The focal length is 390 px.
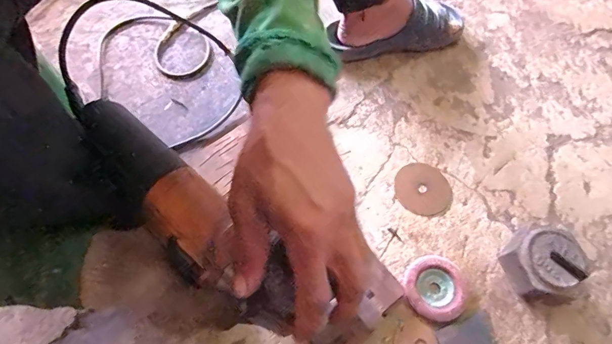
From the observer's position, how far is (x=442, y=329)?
0.503 metres

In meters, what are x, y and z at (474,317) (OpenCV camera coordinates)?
(0.225, 0.195, 0.516)

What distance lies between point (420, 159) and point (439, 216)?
0.098m

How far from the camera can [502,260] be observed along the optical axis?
21.66 inches

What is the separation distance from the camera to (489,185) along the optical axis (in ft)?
1.989

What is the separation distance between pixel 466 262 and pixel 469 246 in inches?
1.07

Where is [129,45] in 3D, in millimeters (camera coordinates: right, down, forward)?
(-319, -228, 697)

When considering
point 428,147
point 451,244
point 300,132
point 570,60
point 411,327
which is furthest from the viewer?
point 570,60

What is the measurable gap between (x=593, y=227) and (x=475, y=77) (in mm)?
309

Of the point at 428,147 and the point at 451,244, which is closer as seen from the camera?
the point at 451,244

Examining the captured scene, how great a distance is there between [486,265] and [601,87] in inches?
16.76

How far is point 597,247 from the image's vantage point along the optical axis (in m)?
0.570

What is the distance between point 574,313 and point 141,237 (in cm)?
55.3

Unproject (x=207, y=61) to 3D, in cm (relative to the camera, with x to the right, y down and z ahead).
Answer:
(-17.5, -19.5, 68.3)

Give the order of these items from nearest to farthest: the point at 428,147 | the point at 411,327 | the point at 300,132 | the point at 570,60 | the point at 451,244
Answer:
the point at 300,132 → the point at 411,327 → the point at 451,244 → the point at 428,147 → the point at 570,60

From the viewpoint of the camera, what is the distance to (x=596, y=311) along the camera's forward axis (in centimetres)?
52.2

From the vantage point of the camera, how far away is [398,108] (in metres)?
0.671

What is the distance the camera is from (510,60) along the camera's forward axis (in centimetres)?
71.6

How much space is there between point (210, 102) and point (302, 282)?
1.560ft

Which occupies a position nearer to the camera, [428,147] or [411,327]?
[411,327]

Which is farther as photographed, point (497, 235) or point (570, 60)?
point (570, 60)

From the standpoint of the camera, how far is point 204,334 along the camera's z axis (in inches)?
19.44

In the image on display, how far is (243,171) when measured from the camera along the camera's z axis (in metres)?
0.249
